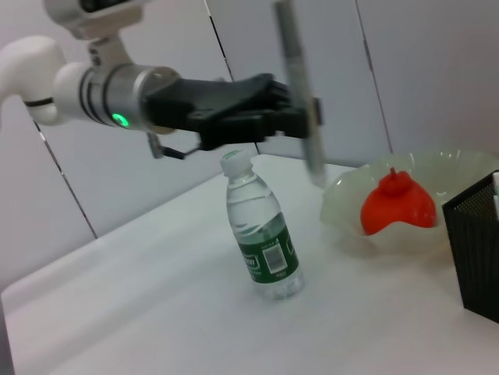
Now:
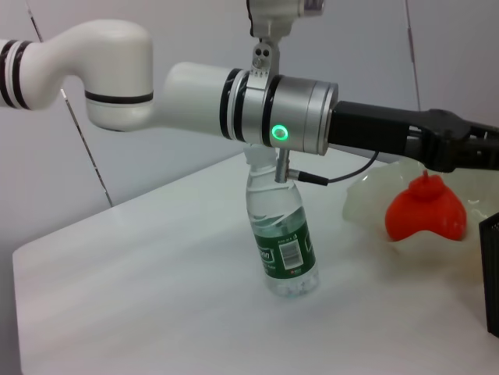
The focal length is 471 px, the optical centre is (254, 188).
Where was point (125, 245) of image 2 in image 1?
[114, 273]
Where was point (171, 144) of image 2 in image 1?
[151, 171]
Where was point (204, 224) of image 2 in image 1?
[190, 243]
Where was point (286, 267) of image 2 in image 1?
[271, 271]
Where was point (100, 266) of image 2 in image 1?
[91, 294]
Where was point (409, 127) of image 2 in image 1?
moved
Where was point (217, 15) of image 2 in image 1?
[184, 44]
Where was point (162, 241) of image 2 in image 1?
[150, 264]
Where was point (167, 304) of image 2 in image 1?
[160, 322]
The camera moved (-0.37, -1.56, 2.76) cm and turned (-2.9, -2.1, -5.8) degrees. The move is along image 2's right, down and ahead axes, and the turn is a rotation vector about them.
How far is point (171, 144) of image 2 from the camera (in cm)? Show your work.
Match in image 1: (151, 171)
Lens distortion: small
With the camera's turn undone = (151, 171) rotated by (2.9, 2.1, 5.8) degrees = (172, 138)
Parallax in y = 138 - 144 = -6 px, too small to triangulate
Depth ~ 96.9 cm
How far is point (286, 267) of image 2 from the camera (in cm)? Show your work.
Match in image 1: (271, 271)
Lens distortion: small
With the camera's turn undone = (271, 271) rotated by (2.9, 2.1, 5.8) degrees = (281, 249)
Parallax in y = 249 - 267 = -18 px
Pixels from centre = 249 - 188 = 61 px
Depth = (focal length * move down - pixels from centre * move ahead) / parallax = (471 * (-1.56) - 61 * 2.76) / (-18) = (-734.76 - 168.36) / (-18) = -903.12 / (-18) = 50.2 cm
